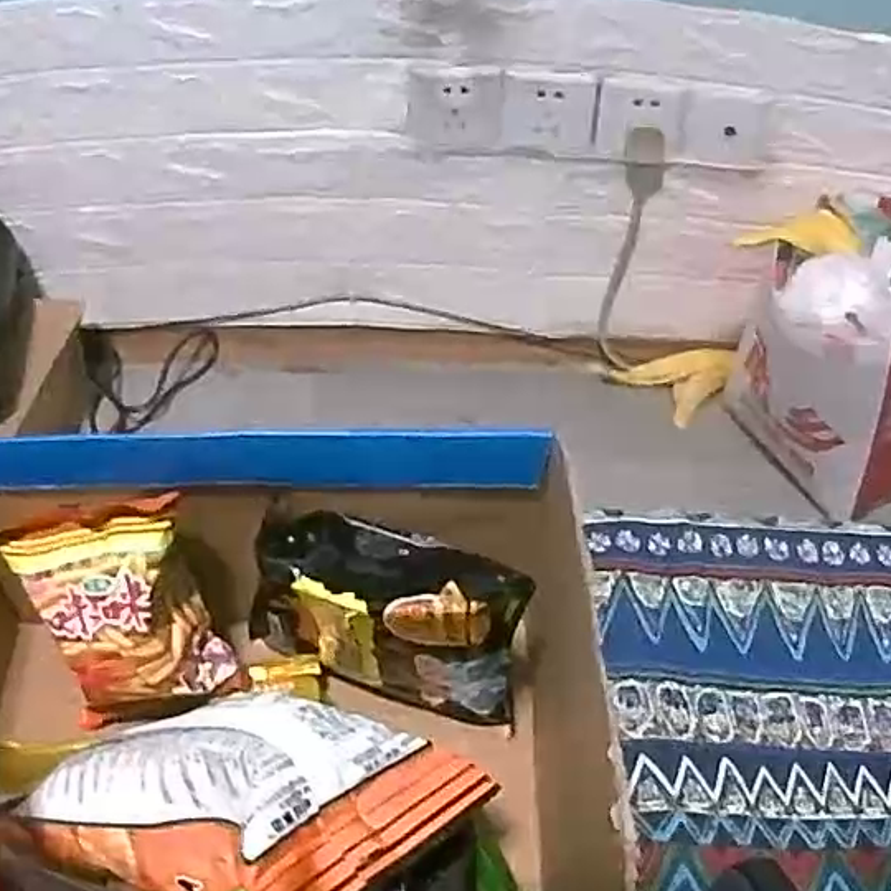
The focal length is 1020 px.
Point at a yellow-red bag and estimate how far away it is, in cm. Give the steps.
Position in the image: (121, 611)
Edge pixels: (52, 637), (197, 583)
Apparent size = √((197 - 52)² + (637 - 583)²) = 155 px
Real size ≈ 5.6 cm
Depth = focal length · real size / apparent size = 1020 · 5.6 / 155 = 36.9 cm
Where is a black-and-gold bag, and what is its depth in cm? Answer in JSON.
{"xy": [401, 611], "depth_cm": 32.7}
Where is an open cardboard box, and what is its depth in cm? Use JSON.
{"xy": [583, 875], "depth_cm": 28.0}
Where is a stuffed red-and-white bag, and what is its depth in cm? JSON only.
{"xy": [847, 396], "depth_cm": 76.8}
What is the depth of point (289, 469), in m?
0.342
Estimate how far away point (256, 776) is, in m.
0.251
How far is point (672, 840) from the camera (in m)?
0.340
